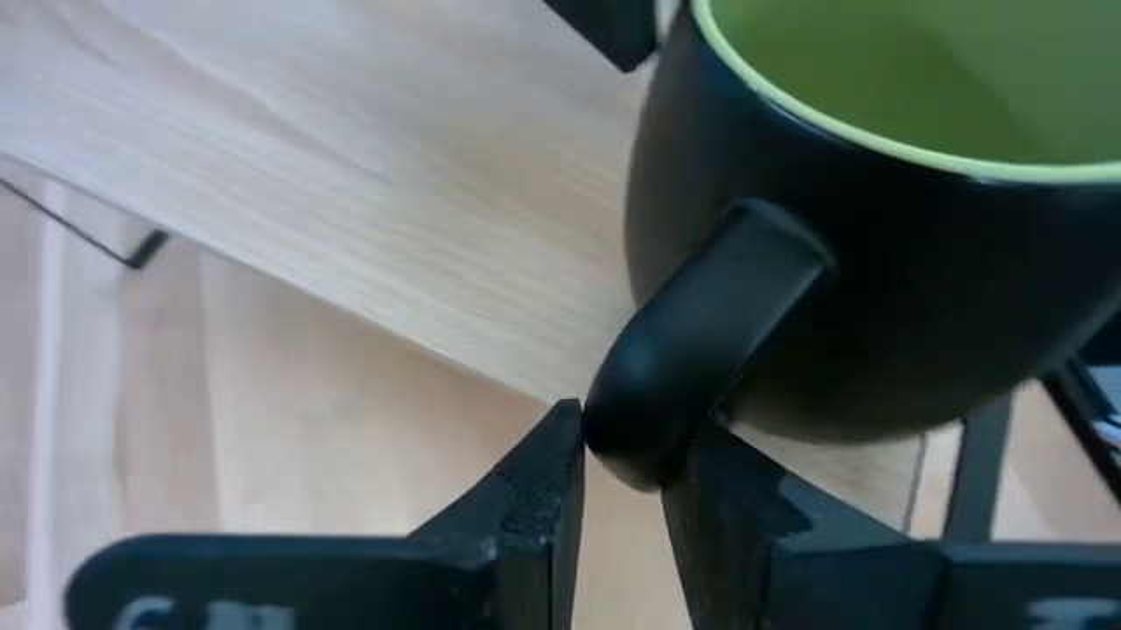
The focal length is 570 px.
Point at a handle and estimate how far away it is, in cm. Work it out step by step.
Location: (690, 340)
Edge pixels: (602, 457), (792, 217)
Apparent size = √((792 - 602)² + (457 - 217)²) = 306 px
True size ≈ 5.0 cm
Depth = focal length × true size / apparent size = 570 × 5.0 / 306 = 9.3 cm
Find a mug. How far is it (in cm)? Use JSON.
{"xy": [873, 191], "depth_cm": 8.5}
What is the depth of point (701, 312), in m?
0.089
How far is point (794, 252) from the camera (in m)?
0.091
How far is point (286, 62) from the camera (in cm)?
23.3
